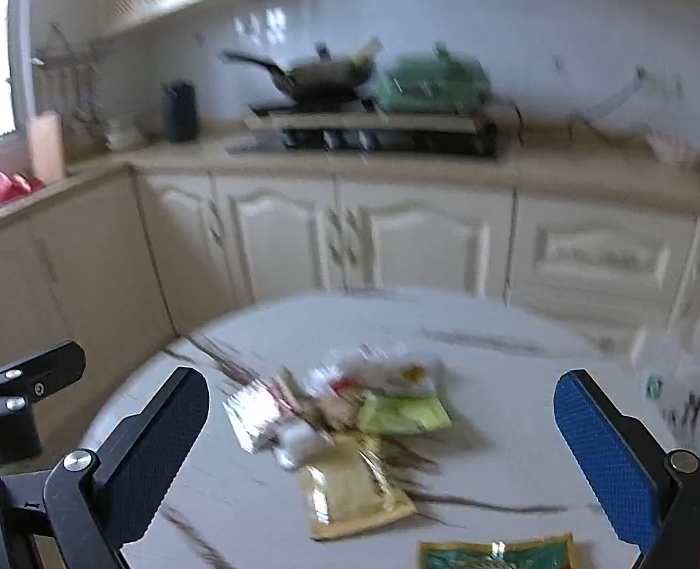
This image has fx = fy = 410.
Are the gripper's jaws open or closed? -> The gripper is open, with a wide gap between its jaws.
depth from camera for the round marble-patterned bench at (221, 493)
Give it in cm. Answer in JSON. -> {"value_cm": 29.7}
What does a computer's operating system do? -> It manages the computer's hardware and lets other programs run.
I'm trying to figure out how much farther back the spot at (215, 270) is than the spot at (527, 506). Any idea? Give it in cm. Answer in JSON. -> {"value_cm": 101.2}
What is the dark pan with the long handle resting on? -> On the stove
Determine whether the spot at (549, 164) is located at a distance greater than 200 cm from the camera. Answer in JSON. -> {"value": false}
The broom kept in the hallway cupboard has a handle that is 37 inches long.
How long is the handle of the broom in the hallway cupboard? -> 37 inches
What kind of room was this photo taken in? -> It was taken in a kitchen.
